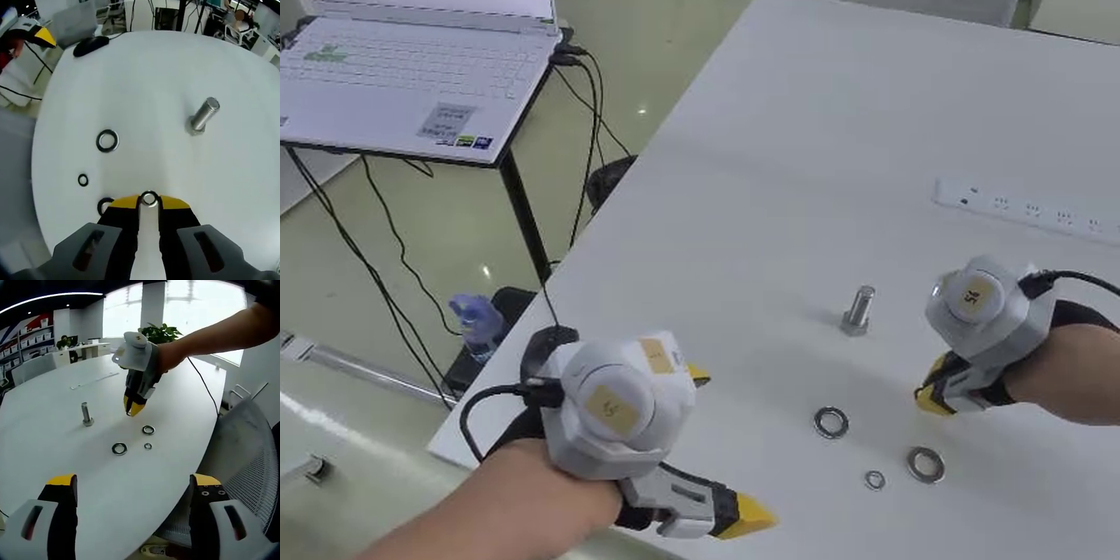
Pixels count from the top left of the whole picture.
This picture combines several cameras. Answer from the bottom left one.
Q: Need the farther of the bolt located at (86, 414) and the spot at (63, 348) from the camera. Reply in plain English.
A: I'd go with the spot at (63, 348).
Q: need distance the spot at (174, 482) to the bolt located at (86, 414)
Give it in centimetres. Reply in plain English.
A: Just about 26.9 cm.
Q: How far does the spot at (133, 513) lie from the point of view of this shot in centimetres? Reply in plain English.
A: 16.7 cm, roughly.
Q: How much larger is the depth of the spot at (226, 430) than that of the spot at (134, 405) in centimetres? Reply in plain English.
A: The spot at (226, 430) is farther by 4.4 cm.
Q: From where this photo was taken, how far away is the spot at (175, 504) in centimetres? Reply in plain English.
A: About 18.2 cm.
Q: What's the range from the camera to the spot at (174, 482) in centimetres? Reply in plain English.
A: Estimated at 22.0 cm.
